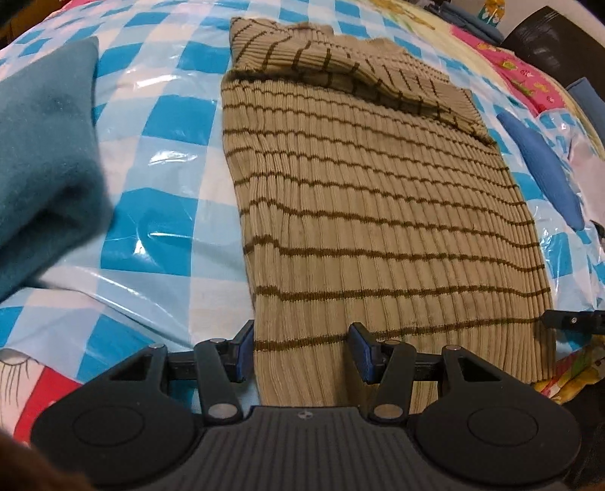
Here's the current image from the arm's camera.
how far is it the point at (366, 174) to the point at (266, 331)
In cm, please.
14.6
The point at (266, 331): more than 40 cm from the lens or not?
no
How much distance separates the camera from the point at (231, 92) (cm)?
21.2
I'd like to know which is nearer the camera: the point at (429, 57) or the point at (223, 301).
point at (223, 301)
